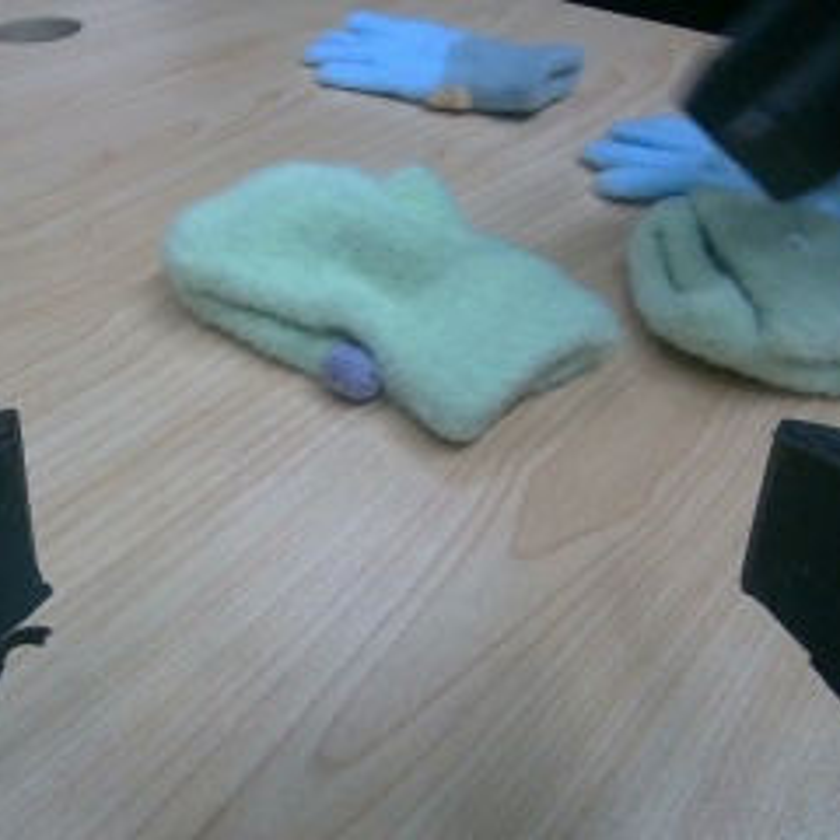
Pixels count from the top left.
<question>If the two objects were actually the same size, which would look smaller in the image, the green mitten at 834,306 or the blue glove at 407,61?</question>
<answer>The blue glove</answer>
<question>If we want the green mitten at 834,306 and the blue glove less likely to touch, which way should the green mitten at 834,306 be nudged sideways in the picture, left or right?</question>
<answer>Right</answer>
<question>From the camera's viewpoint, would 'go right of the blue glove' be a good hint for finding the green mitten at 834,306?</question>
<answer>Yes</answer>
